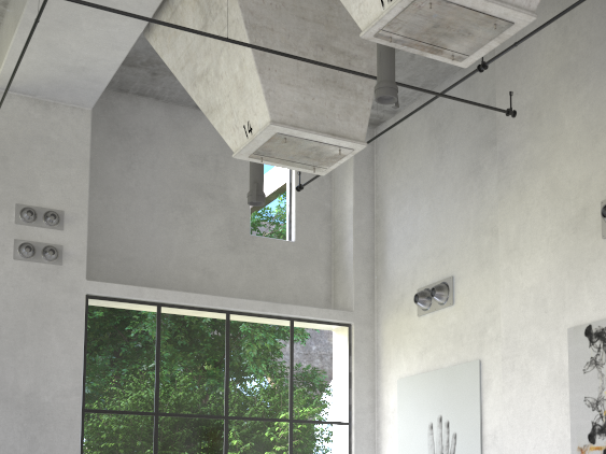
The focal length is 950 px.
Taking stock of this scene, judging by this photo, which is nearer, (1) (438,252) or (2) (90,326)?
(1) (438,252)

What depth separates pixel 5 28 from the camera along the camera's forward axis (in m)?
14.2

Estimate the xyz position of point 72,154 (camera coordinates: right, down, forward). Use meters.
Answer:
(-3.45, -1.04, 15.15)

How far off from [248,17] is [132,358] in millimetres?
24137

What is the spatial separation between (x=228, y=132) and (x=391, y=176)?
5807 millimetres

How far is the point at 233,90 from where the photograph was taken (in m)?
11.4

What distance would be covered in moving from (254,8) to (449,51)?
8.75 feet

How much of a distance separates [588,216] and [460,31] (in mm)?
3587

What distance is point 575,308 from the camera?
11.3 m

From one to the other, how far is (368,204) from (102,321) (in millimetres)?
18458

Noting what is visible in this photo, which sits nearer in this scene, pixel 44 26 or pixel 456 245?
pixel 44 26

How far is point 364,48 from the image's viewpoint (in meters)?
11.5

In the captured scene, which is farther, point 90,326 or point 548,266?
point 90,326

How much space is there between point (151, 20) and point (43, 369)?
6.11 metres

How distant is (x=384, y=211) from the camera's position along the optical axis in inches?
669

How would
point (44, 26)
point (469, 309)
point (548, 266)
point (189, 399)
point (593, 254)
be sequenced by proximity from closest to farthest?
point (593, 254) → point (548, 266) → point (44, 26) → point (469, 309) → point (189, 399)

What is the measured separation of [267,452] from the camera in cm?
3285

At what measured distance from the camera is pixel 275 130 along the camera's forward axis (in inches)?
426

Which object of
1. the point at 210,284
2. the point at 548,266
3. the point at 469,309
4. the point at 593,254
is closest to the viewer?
the point at 593,254

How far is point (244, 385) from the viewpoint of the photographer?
113 ft

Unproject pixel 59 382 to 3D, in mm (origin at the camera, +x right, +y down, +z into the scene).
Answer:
(-3558, 2285, 14082)

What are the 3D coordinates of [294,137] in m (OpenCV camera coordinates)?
(-0.08, -0.98, 10.97)

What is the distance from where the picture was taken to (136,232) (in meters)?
16.1
